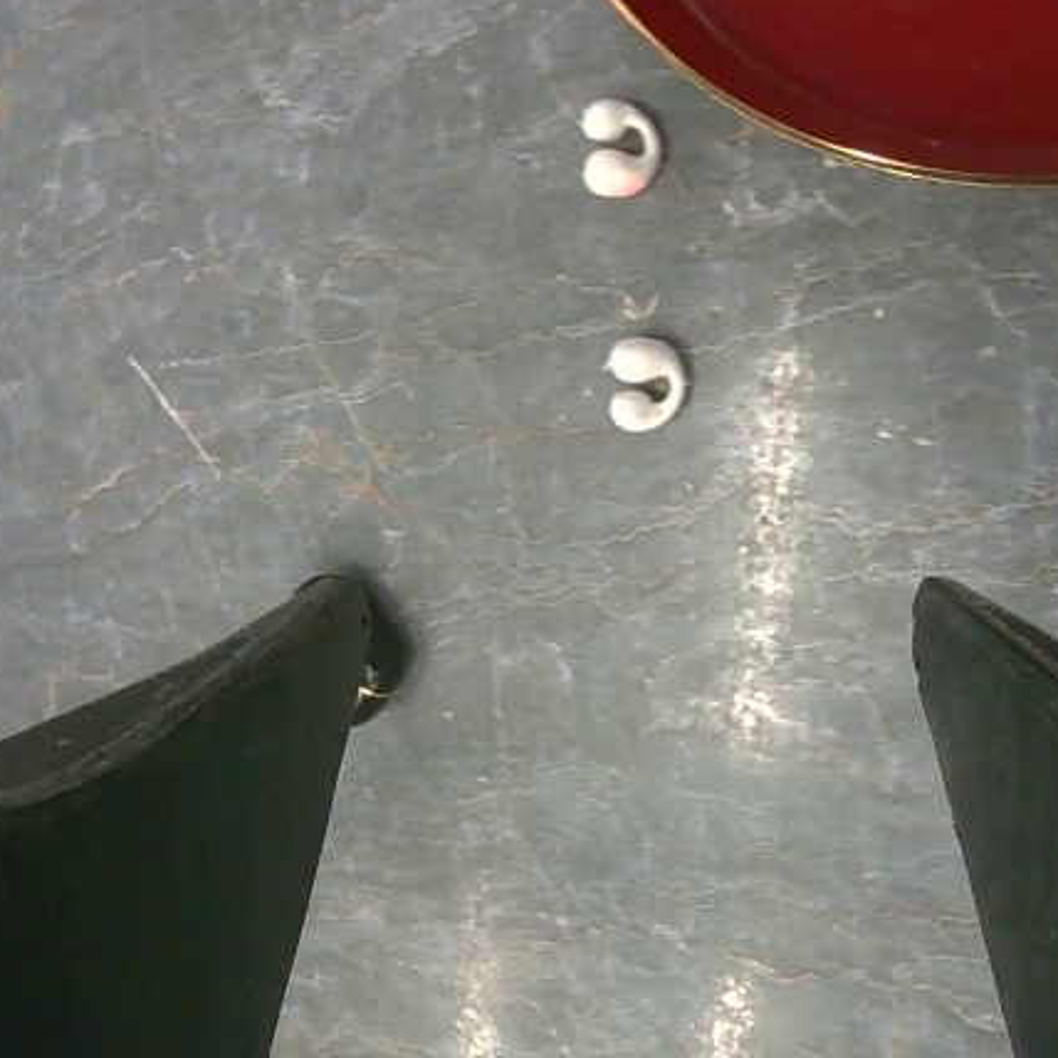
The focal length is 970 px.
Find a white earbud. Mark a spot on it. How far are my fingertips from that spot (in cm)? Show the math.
Where the fingertips would meet: pixel (638, 602), depth: about 14.9 cm
White earbud: pixel (614, 174), depth: about 27.5 cm
Forward = object depth - fingertip depth = 27.5 - 14.9 = 12.6 cm
Right of the fingertips: about -0.8 cm
Down from the fingertips: about -10.4 cm
Straight-line distance = sqrt(forward^2 + right^2 + down^2) = sqrt(12.6^2 + (-0.8)^2 + (-10.4)^2) = 16.4 cm
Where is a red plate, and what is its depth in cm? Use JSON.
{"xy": [965, 25], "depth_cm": 23.5}
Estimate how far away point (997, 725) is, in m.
0.114
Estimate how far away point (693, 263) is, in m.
0.282
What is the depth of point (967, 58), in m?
0.236
